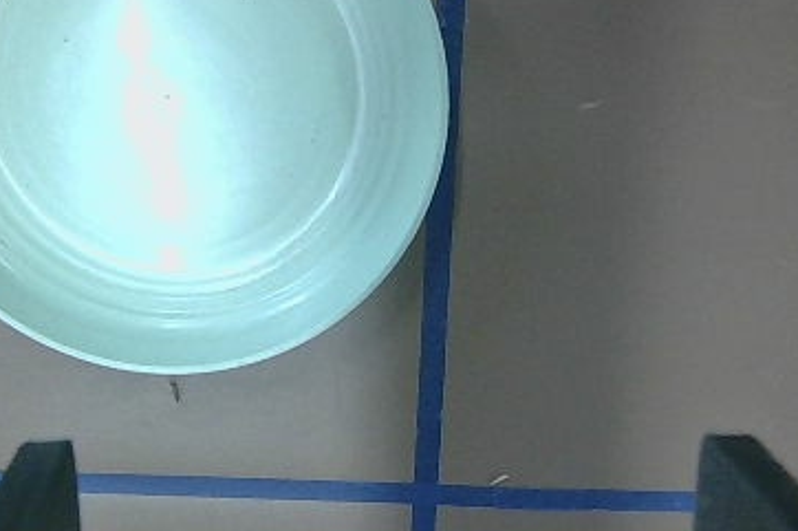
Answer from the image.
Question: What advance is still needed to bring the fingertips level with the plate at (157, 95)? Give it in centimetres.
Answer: 21.9 centimetres in the pointing direction.

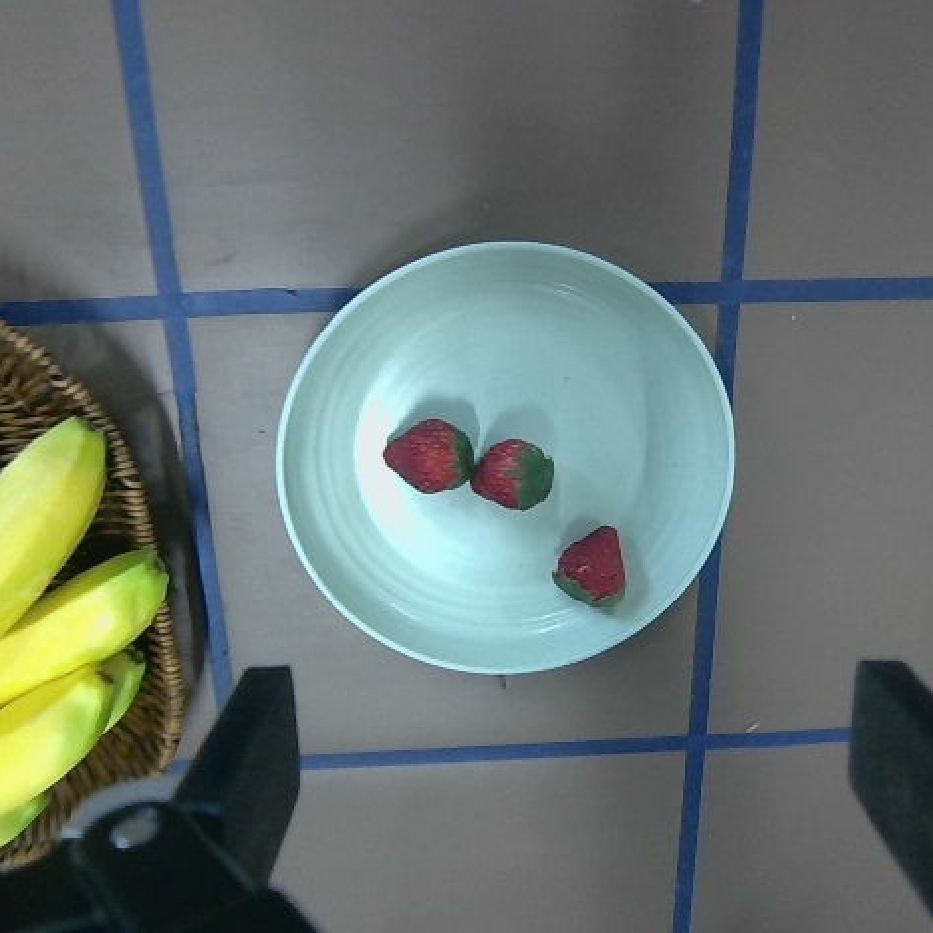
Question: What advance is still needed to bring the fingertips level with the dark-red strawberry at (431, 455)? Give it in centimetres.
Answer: 22.6 centimetres in the pointing direction.

